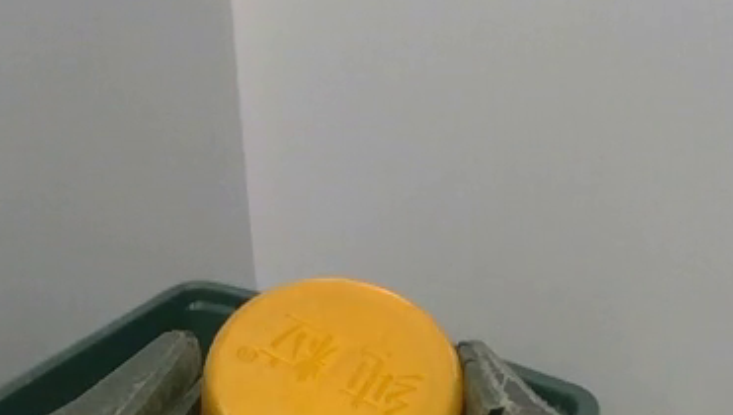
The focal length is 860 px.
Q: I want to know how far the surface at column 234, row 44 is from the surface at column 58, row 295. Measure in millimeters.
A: Best guess: 278 mm.
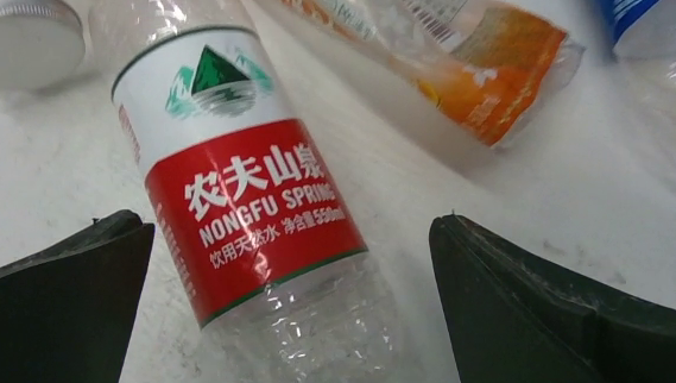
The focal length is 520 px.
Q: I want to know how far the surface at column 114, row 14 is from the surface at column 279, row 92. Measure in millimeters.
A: Best guess: 69 mm.
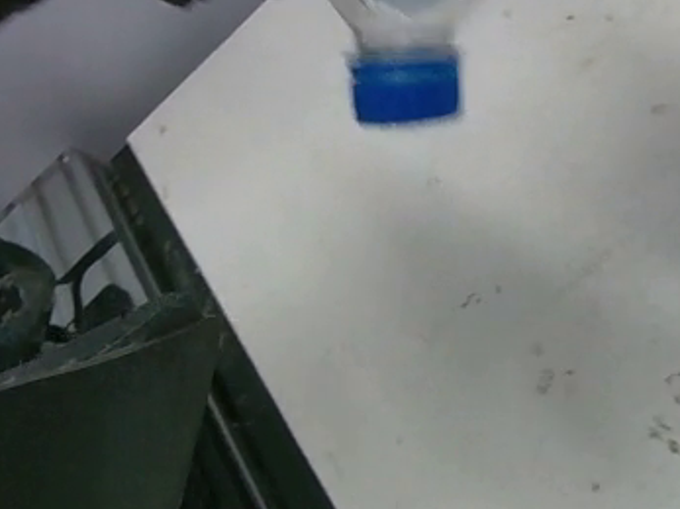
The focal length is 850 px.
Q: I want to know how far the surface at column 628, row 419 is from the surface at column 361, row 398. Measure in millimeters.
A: Best guess: 136 mm.
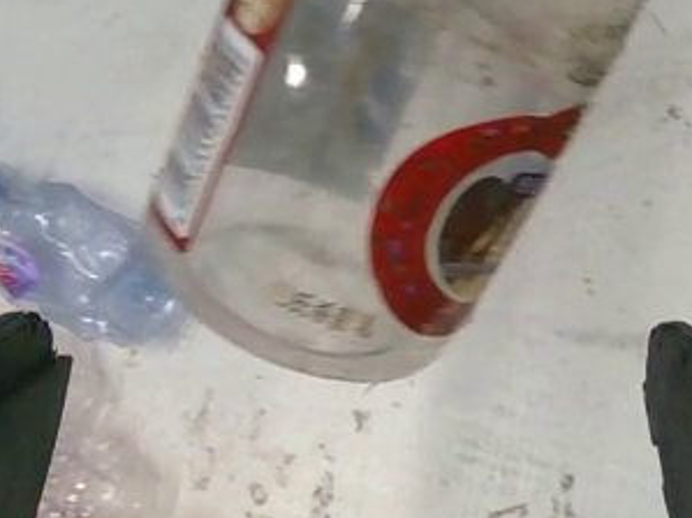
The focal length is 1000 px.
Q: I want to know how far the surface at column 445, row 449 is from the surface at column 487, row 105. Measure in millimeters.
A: Best guess: 242 mm.
